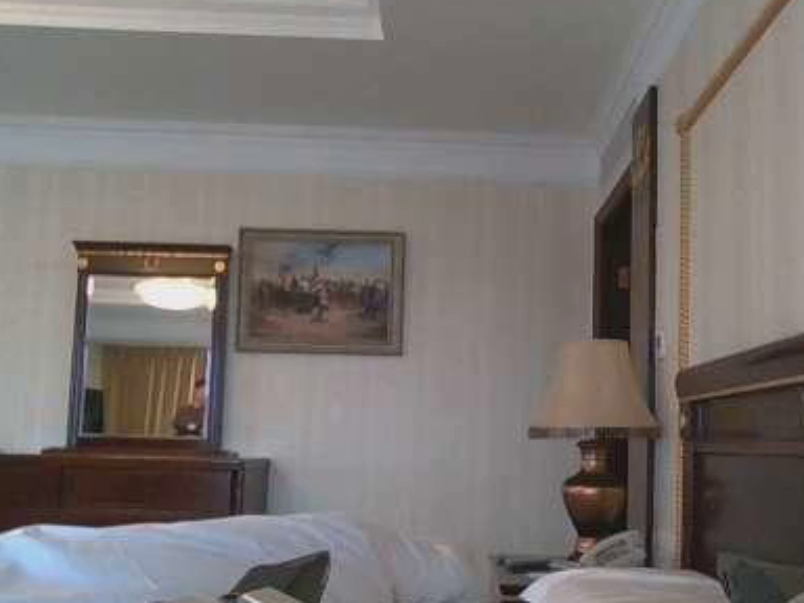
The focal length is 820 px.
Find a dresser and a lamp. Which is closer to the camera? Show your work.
Dresser: at (65, 484), depth ≈ 323.3 cm
Lamp: at (591, 400), depth ≈ 245.7 cm
Compare the depths: 245.7 < 323.3
Closer to the camera: lamp
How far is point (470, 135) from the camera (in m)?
3.81
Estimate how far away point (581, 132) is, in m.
3.76
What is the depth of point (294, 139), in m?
3.80
